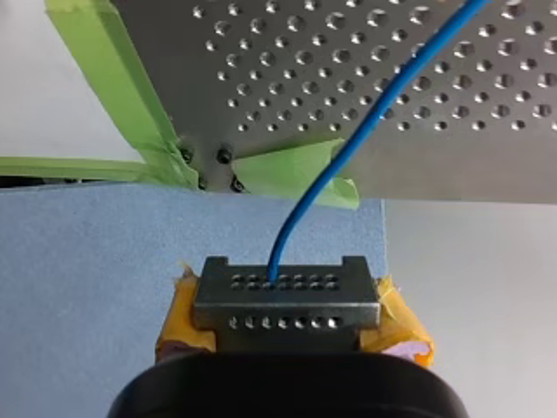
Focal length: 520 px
Q1. Tell me the distance from the camera to the spot at pixel (507, 342).
A1. 56.4 centimetres

Q2. Which one is less deep in the scene, the spot at pixel (91, 337) or the spot at pixel (281, 94)?
A2. The spot at pixel (281, 94)

Q3. Estimate the real-world distance between the spot at pixel (47, 368) and the spot at pixel (136, 303).
A3. 18.6 centimetres

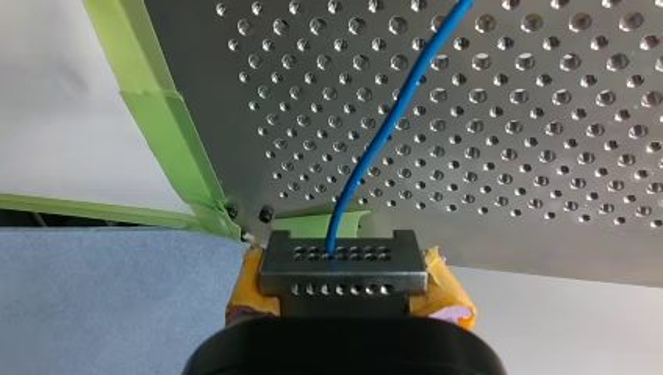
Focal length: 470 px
Q4. Tell me the distance from the camera to the spot at pixel (404, 149).
A4. 29.2 centimetres

Q5. Which one is less deep in the scene, the perforated table @ (549, 157) or the spot at pixel (618, 286)?
A5. The perforated table @ (549, 157)

Q6. Estimate the real-world distance between the spot at pixel (624, 188) and the perforated table @ (549, 157).
A6. 4.7 centimetres

